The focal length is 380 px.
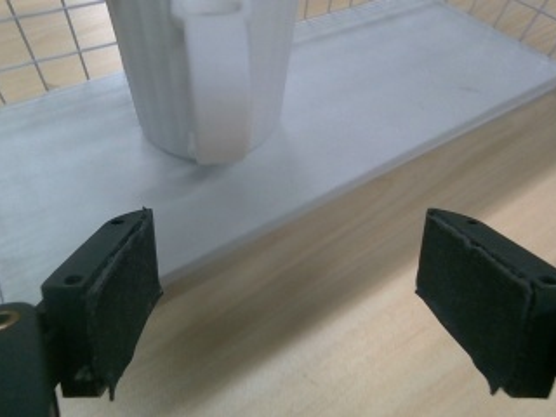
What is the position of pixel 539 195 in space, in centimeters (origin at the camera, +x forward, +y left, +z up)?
(23.6, -15.5, 0.8)

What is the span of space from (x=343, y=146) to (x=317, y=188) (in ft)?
0.122

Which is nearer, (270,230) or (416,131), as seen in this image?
(270,230)

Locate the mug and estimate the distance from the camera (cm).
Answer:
(198,73), 12.1 cm

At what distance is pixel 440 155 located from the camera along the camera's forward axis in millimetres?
248

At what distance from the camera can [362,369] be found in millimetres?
161

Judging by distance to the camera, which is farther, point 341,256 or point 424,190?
point 424,190

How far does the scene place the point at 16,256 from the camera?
157mm

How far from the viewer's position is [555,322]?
6.9cm

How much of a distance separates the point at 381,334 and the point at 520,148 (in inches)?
6.84

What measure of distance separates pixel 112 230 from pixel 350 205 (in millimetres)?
152

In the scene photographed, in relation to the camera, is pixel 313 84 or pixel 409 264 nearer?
pixel 409 264

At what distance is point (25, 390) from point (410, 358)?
155mm

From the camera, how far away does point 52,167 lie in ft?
0.621

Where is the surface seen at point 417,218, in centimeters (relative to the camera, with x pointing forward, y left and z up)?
(21.4, -7.7, -0.5)

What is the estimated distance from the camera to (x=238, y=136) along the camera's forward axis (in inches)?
5.43

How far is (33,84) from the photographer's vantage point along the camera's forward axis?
244 mm

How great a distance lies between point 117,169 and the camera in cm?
19.2
